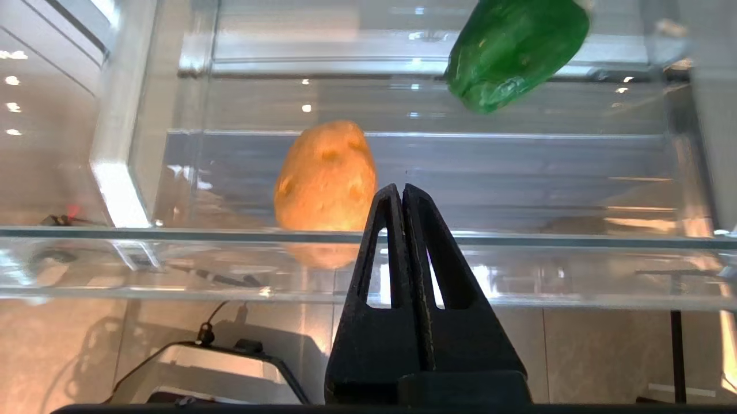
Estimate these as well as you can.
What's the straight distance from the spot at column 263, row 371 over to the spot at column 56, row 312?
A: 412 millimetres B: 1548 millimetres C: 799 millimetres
C
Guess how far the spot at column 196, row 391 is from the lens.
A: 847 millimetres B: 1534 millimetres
A
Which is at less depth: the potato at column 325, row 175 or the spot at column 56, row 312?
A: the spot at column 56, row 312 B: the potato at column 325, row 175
B
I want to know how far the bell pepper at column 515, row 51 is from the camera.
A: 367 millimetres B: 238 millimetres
B
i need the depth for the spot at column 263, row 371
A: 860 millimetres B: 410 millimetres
A
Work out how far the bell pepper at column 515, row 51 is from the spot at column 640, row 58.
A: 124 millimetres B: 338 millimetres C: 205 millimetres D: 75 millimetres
C
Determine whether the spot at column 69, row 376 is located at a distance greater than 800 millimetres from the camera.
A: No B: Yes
B
